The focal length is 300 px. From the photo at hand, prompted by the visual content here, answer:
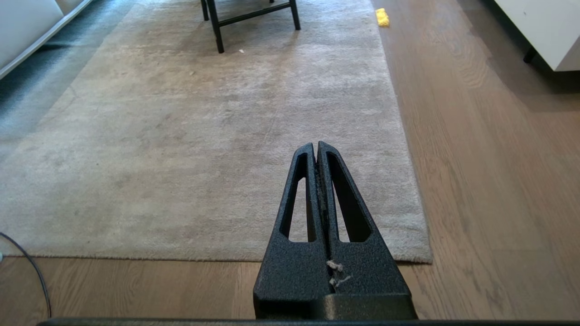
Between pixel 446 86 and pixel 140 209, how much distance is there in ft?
3.774

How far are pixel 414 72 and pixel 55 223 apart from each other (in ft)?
4.492

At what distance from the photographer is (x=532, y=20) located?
1009mm

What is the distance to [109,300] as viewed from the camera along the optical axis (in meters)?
0.745

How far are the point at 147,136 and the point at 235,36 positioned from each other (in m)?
0.721

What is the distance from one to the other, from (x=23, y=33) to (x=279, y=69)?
3.727 ft

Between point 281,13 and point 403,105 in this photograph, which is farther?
point 281,13

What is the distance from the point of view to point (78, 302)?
751mm

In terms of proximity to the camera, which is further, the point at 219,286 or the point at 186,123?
the point at 186,123

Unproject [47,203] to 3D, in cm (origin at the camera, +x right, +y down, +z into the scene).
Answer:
(-78.8, 11.7, 94.5)

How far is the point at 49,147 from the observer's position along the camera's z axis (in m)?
1.107

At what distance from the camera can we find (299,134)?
3.329 ft

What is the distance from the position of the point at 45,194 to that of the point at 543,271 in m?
1.442

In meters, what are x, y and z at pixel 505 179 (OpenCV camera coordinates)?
(0.617, 0.036, 0.833)

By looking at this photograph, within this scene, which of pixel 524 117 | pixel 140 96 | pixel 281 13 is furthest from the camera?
pixel 281 13

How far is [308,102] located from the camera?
111.3cm

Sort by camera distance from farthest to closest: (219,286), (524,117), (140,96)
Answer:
1. (140,96)
2. (524,117)
3. (219,286)

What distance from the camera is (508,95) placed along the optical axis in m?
1.040

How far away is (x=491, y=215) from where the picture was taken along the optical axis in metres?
0.774

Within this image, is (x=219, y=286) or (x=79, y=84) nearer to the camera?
(x=219, y=286)

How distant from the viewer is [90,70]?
1414mm

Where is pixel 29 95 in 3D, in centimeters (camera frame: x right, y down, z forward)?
(-119.3, -33.0, 133.3)

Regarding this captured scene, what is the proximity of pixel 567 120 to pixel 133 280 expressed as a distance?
1.398 metres
